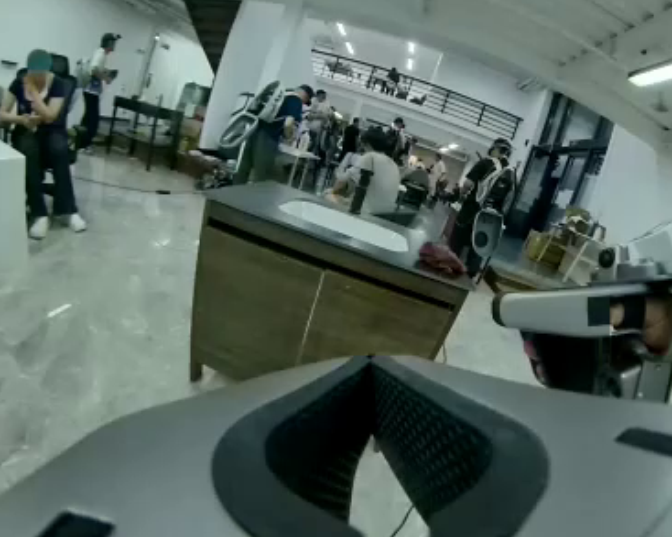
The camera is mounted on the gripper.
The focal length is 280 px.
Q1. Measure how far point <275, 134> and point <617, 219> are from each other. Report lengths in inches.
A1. 195.9

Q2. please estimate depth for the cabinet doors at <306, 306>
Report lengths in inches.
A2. 32.4

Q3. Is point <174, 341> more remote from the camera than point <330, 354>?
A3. Yep.

